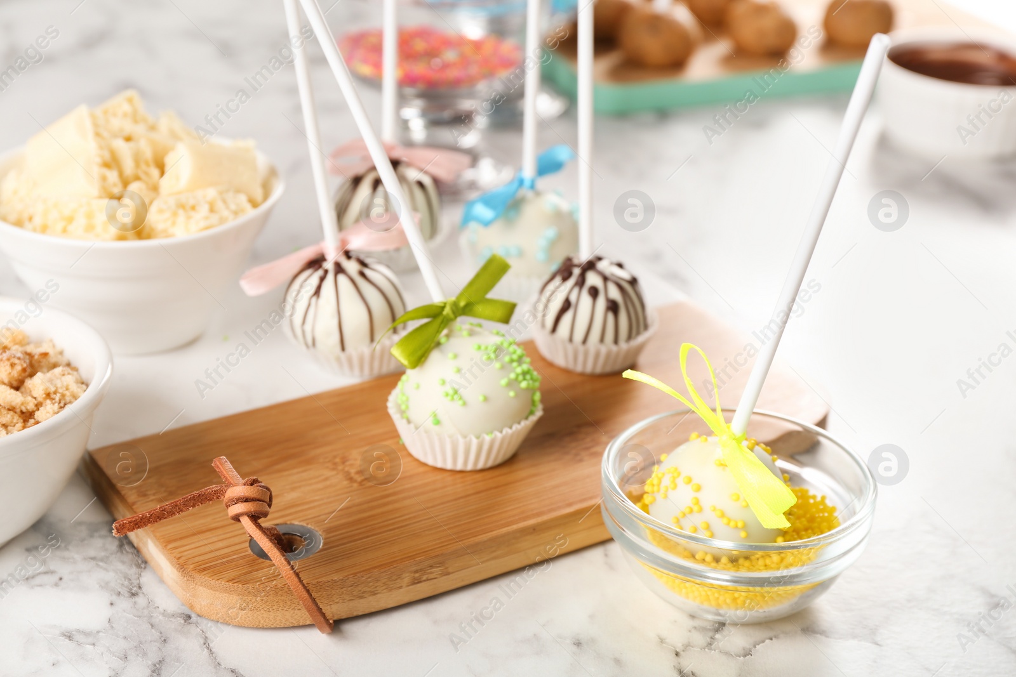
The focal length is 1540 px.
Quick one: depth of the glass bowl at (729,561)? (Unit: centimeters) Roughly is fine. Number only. 43
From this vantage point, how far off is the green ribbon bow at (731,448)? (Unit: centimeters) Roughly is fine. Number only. 44
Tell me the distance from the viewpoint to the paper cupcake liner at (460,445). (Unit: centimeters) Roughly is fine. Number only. 49
